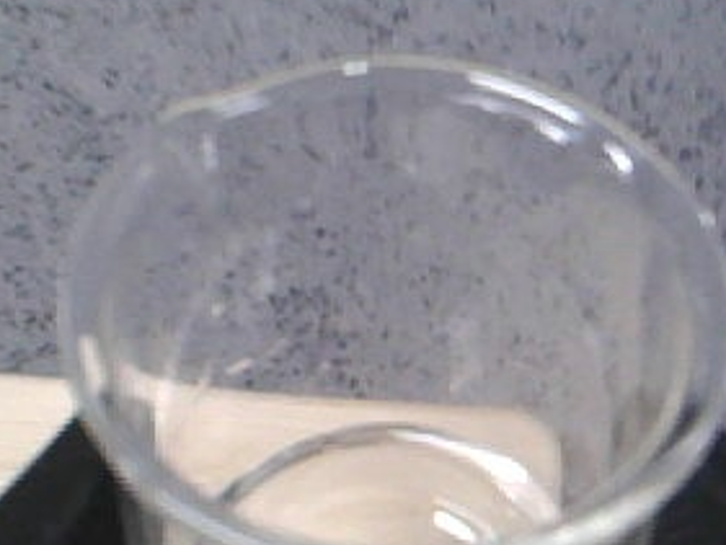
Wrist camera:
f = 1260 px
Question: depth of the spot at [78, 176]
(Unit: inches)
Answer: 10.3 in

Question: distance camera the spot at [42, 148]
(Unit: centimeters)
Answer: 26.8 cm

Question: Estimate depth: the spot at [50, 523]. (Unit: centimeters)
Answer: 9.3 cm

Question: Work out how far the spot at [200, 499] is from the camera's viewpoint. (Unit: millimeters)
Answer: 96 mm

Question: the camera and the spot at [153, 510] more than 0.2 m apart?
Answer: no

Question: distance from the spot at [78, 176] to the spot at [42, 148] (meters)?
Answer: 0.013 m

